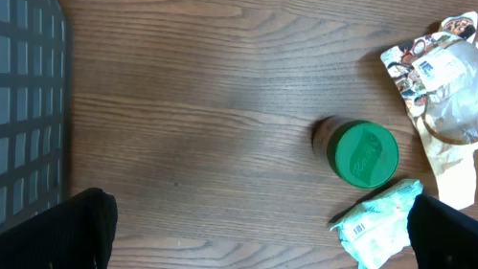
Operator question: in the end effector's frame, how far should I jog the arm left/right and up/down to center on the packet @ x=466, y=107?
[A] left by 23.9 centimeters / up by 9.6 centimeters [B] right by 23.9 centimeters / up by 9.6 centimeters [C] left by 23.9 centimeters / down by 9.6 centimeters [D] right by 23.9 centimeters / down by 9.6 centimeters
[D]
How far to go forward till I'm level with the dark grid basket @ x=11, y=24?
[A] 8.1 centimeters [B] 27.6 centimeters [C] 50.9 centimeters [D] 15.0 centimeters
[D]
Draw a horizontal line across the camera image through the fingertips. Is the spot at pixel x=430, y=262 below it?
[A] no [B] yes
[B]
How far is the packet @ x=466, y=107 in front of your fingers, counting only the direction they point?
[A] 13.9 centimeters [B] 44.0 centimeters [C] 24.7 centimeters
[C]
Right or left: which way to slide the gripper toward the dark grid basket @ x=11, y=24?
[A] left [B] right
[A]
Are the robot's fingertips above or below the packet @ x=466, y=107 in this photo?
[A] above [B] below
[B]
